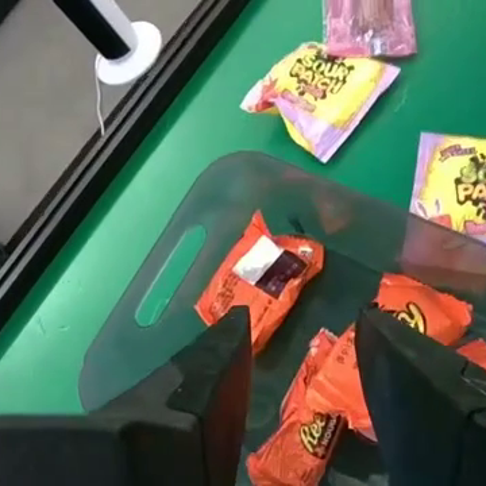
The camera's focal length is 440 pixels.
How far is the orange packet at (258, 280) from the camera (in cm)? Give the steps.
True span ≈ 4.4 cm
Endpoints: (225, 259), (293, 303)
Span in pixels = √((293 - 225)² + (303 - 259)²) = 81 px
Distance = focal length × true span / span in pixels = 440 × 4.4 / 81 = 23.9 cm
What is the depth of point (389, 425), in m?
0.08
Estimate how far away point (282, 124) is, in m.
0.30
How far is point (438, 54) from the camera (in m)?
0.28
